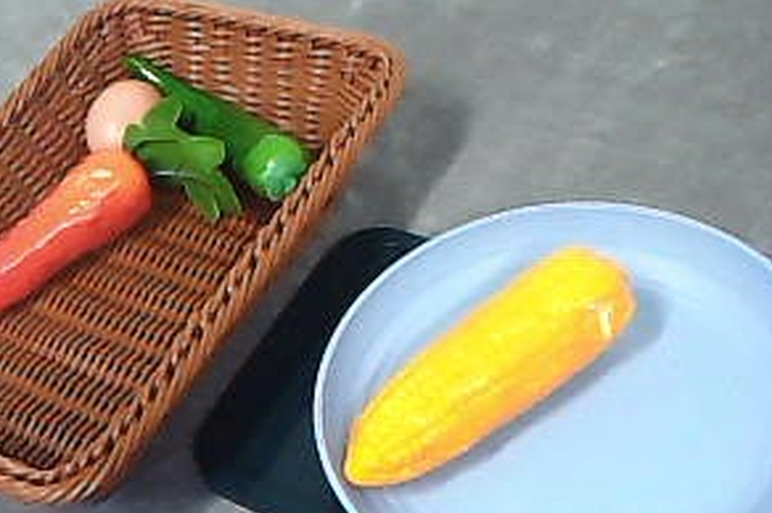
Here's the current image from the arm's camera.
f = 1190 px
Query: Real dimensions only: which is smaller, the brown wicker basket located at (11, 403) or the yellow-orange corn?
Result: the yellow-orange corn
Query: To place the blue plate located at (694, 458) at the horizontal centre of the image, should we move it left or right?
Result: left
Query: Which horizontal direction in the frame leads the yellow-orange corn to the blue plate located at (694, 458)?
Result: right
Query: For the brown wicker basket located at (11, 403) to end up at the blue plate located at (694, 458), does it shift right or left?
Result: right
